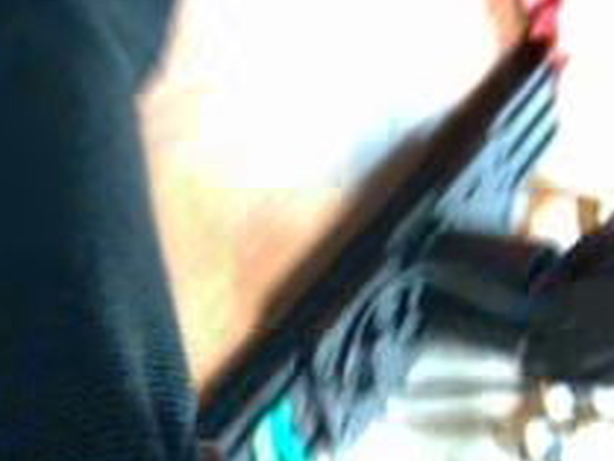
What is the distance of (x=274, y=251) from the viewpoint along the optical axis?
433mm

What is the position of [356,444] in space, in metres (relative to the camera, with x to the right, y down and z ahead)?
(0.021, 0.099, 0.462)

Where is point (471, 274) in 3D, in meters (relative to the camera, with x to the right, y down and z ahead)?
(0.074, 0.020, 0.463)

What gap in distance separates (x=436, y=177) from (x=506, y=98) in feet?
0.292

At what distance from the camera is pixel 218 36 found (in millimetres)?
378

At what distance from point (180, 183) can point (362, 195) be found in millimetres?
140

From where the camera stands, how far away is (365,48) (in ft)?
1.548

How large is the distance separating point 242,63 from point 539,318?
0.171 meters

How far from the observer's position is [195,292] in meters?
0.391

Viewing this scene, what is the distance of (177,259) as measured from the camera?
0.378 metres

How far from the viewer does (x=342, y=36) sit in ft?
1.485

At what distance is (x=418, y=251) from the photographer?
48.2 centimetres

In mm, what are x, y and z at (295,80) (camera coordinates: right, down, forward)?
(-6, -67, 426)

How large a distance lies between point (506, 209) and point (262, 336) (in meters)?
0.202

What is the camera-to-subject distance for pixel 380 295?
45.9cm

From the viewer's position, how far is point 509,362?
1.497 ft
